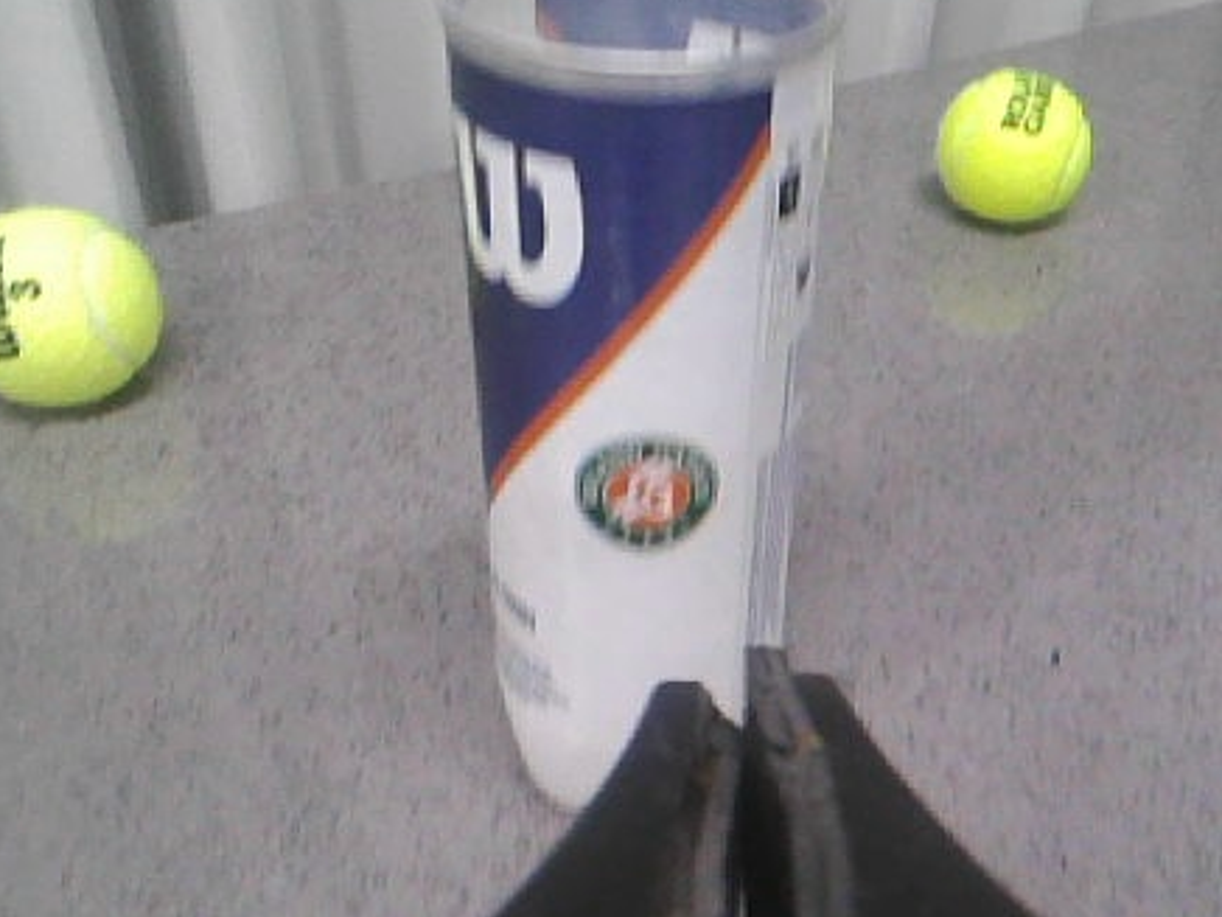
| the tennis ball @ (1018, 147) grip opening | 6.6 centimeters |
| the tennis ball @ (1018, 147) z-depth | 58.6 centimeters |
